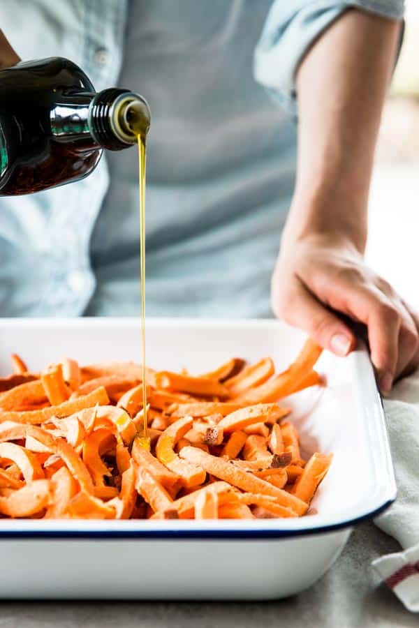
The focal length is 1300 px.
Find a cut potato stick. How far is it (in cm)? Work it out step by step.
Pixel: (240, 478)
Edges: (181, 450), (306, 509)
Apparent size = sqrt((306 - 181)**2 + (509 - 450)**2) = 138 px
Real size ~ 8.0 cm
Distance = focal length * real size / apparent size = 1300 * 8.0 / 138 = 75.4 cm
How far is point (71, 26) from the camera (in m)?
1.09
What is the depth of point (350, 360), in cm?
90.3
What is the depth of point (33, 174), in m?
0.79
